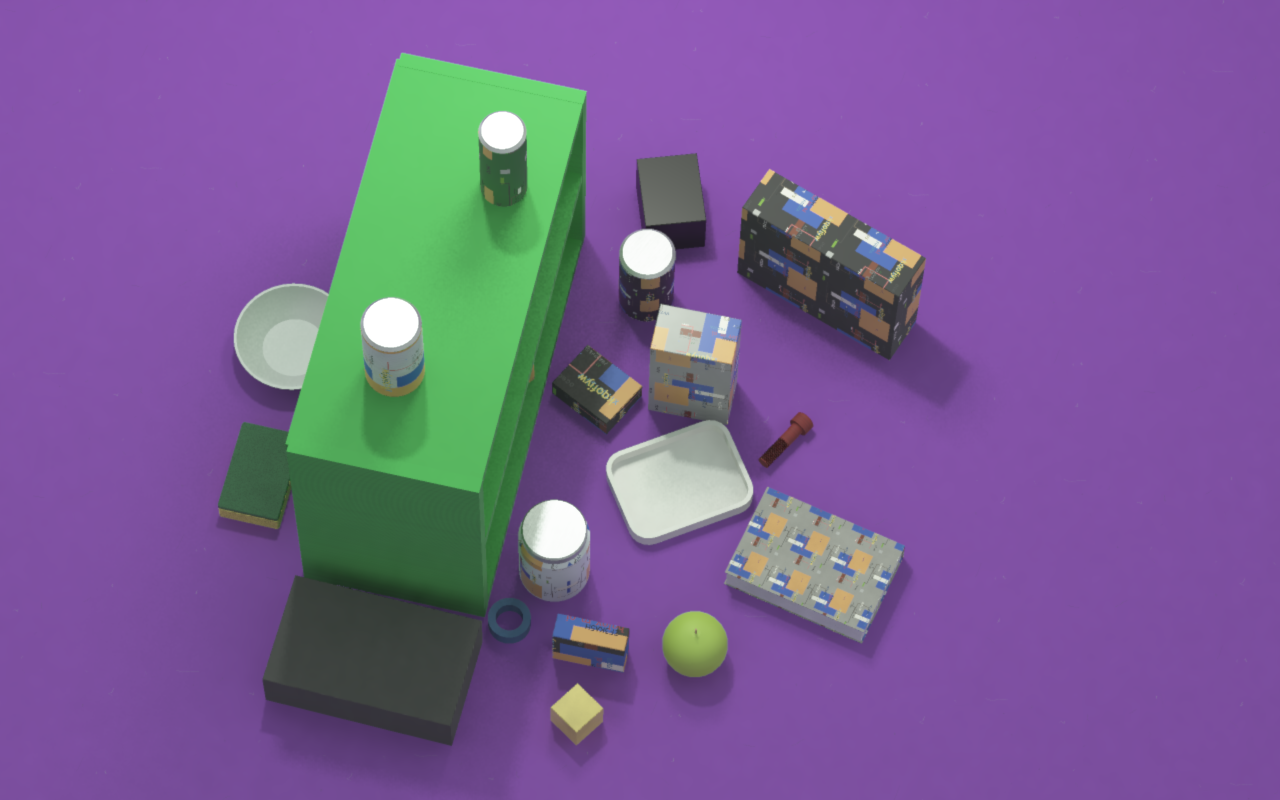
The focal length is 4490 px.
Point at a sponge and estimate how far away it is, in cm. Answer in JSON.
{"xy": [257, 477], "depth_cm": 523.6}
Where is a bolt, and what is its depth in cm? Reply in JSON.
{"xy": [787, 438], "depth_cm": 527.8}
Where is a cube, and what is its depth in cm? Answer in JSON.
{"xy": [576, 714], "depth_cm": 510.3}
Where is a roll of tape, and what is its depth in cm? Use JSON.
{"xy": [509, 634], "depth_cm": 516.9}
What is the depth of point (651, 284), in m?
5.269
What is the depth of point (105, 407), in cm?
530.5
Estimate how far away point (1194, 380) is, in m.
5.340
